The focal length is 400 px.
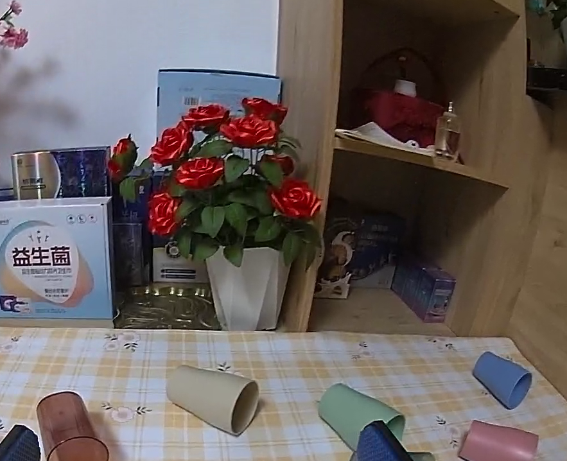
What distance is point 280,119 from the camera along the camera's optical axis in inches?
25.88

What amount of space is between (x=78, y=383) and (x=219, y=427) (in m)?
0.224

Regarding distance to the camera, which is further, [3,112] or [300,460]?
[3,112]

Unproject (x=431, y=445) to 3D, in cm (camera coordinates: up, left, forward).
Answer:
(-28.1, -22.4, 46.8)

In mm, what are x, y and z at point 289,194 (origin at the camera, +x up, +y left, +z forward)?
(53, -10, 587)

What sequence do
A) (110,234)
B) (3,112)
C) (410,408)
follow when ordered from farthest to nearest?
1. (3,112)
2. (110,234)
3. (410,408)

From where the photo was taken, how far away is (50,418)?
12.95 inches

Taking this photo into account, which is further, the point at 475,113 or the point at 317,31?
the point at 475,113

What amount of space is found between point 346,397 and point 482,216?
571 millimetres

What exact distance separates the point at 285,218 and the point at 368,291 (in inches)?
19.61

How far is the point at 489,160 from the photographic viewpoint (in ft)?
2.612

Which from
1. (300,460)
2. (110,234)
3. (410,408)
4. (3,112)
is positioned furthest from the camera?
(3,112)

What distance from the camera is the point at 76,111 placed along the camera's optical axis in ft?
2.786

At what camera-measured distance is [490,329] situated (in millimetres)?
831

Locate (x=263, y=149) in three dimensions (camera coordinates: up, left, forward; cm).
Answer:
(11.3, 2.5, 54.8)

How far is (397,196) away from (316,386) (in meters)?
0.657

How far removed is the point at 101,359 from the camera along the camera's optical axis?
0.545 meters

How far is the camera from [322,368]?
62.1 cm

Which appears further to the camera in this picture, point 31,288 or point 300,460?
point 31,288

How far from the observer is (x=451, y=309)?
0.898 metres

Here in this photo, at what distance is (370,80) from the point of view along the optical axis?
902mm

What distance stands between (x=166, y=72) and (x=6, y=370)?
2.234 ft

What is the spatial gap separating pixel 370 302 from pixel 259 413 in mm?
547
